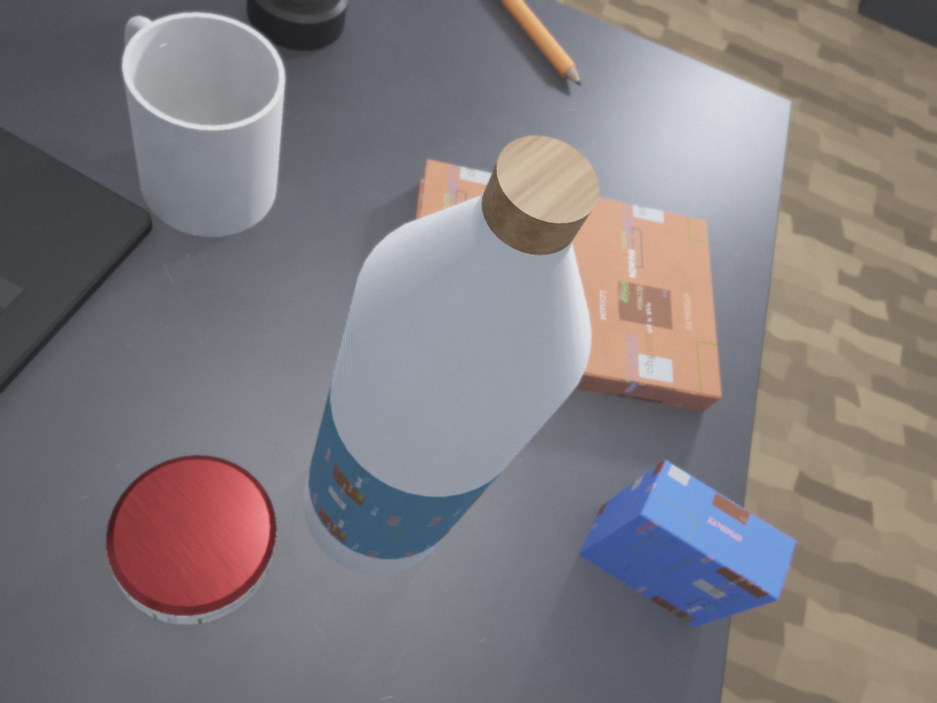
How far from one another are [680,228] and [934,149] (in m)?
1.46

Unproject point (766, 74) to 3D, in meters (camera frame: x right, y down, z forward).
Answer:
(0.627, -0.583, 1.744)

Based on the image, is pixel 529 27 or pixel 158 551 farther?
pixel 529 27

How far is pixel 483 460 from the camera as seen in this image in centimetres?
31.1

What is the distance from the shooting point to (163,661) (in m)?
0.43

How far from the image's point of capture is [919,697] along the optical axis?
1195 mm

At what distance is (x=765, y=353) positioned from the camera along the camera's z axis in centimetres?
140.8

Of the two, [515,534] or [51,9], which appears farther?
[51,9]

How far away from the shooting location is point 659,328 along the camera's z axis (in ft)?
1.90

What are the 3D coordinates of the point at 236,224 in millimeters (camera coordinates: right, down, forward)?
(-153, -84, 547)

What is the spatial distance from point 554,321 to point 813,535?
116.4cm

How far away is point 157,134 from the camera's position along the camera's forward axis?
1.539ft

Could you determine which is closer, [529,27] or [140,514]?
[140,514]

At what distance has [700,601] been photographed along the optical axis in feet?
1.57

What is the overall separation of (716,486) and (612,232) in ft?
0.64

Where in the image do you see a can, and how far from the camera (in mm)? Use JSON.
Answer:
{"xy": [191, 539], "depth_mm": 428}

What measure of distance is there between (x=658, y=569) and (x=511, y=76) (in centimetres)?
41.8

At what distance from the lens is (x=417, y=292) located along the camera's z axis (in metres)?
0.26

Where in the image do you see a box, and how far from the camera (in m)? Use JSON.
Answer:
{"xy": [688, 547], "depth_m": 0.438}
